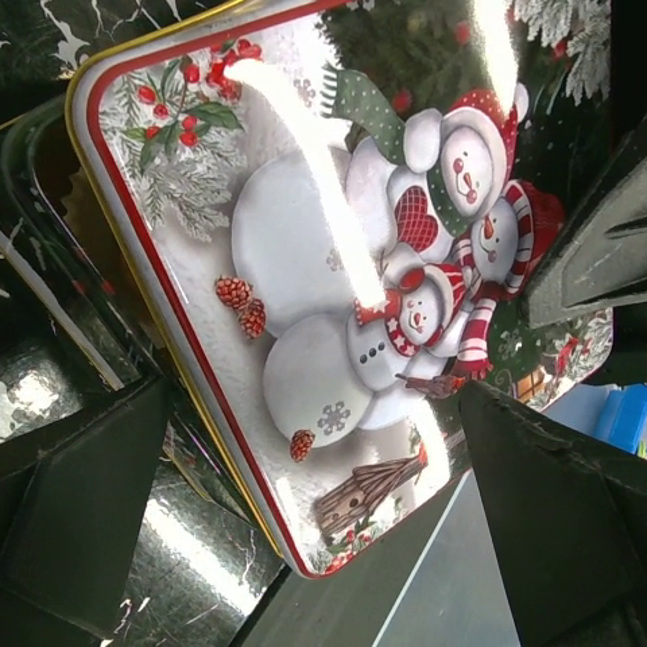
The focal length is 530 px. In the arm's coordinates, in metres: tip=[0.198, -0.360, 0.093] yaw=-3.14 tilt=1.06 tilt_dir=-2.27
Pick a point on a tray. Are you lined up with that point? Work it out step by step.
Tray: at (270, 147)
Spot straight below the gripper: (314, 396)
Error right in the image ≈ -0.025 m
Error up in the image ≈ 0.063 m
Image right, in the arm's axes = (cos(yaw), sin(yaw)) = (cos(-3.14), sin(-3.14)) = (-1.000, -0.002)
Image up, in the arm's axes = (-sin(yaw), cos(yaw)) = (0.002, -1.000)
Move = error right × image right + error up × image up = -0.025 × (-1.000, -0.002) + 0.063 × (0.002, -1.000) = (0.025, -0.063) m
Target = tip + move = (0.198, -0.360) + (0.025, -0.063) = (0.223, -0.423) m
Distance to move = √(0.025² + (-0.063)²) = 0.068 m
Lined up (within 0.02 m)? 0.068 ≥ 0.02, so no
